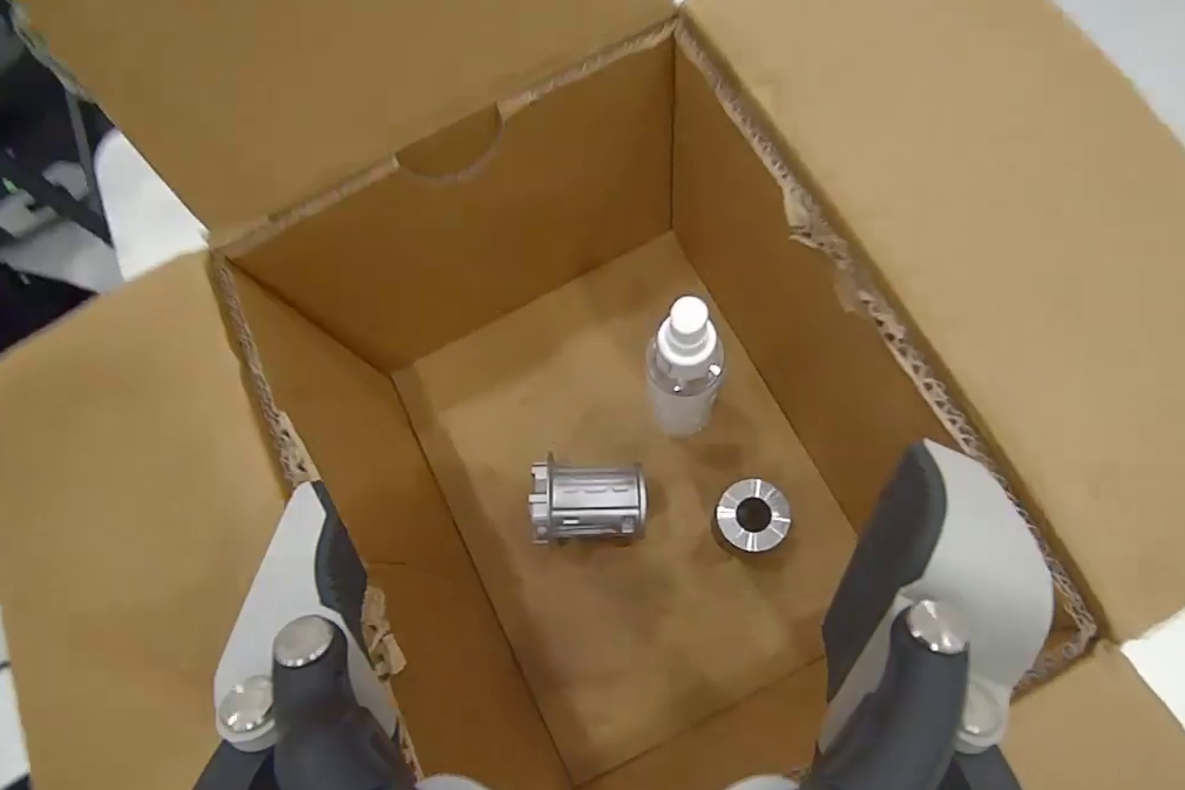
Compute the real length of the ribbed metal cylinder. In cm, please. 6.4
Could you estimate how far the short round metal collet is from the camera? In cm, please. 31.3
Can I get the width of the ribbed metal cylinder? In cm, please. 3.9
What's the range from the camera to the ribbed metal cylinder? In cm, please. 31.0
